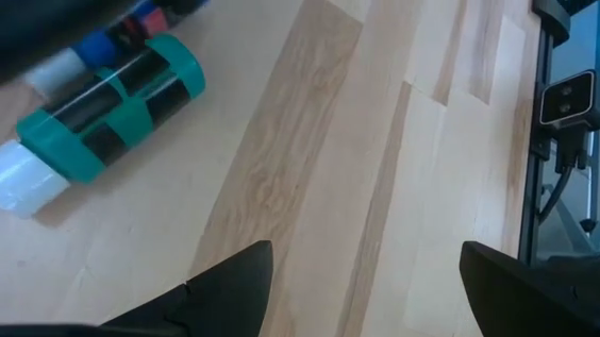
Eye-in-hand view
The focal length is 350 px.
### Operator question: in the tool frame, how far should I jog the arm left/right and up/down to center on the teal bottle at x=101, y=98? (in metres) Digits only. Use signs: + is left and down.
[0.114, -0.043]

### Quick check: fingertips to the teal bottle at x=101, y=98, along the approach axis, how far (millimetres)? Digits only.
55

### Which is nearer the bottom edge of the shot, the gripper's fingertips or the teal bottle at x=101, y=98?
the gripper's fingertips

